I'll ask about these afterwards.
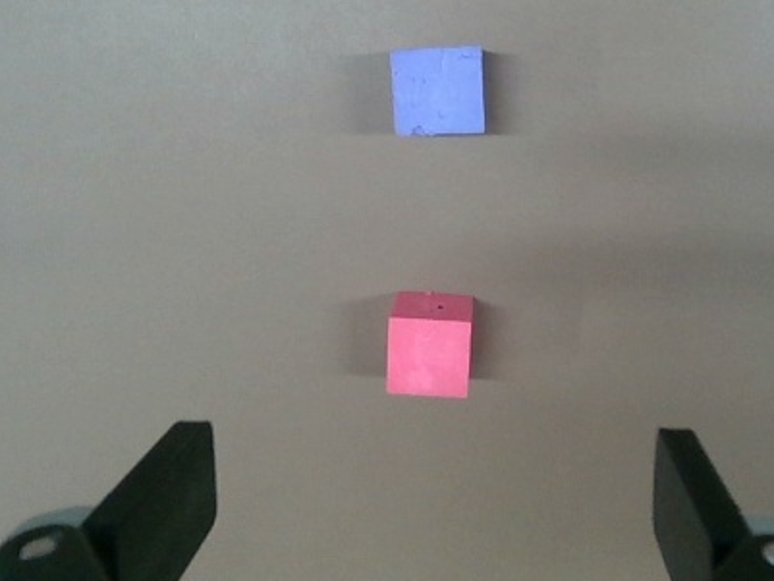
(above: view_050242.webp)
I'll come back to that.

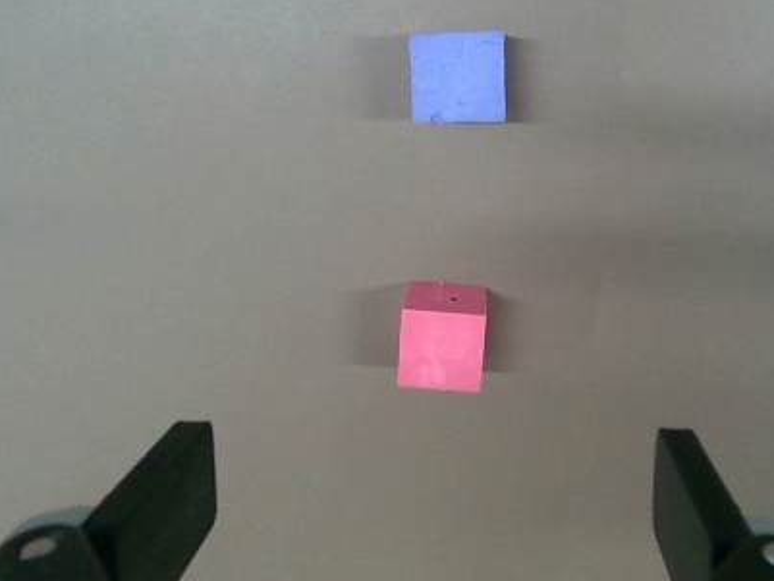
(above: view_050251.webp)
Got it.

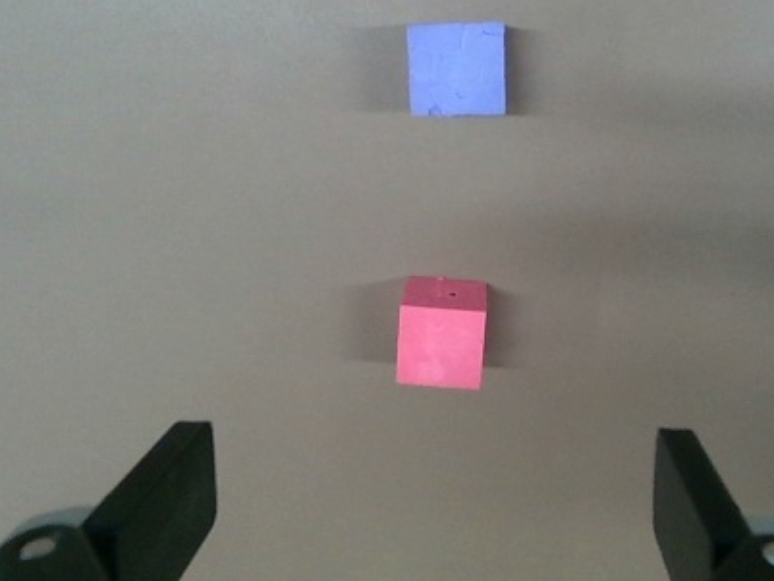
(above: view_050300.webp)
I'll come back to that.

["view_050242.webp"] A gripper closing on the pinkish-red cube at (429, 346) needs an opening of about 61 mm.
